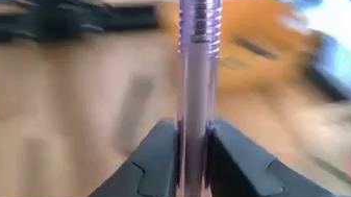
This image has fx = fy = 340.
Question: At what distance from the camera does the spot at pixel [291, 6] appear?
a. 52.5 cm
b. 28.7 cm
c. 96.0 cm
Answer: a. 52.5 cm

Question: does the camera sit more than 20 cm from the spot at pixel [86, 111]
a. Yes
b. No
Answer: a. Yes

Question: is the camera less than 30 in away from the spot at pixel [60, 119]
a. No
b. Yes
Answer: b. Yes

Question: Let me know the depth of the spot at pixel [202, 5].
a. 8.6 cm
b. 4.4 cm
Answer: a. 8.6 cm

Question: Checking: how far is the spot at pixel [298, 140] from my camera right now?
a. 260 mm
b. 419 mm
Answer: b. 419 mm

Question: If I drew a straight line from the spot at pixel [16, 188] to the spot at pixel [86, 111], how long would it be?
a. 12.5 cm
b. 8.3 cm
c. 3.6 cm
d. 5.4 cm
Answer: a. 12.5 cm

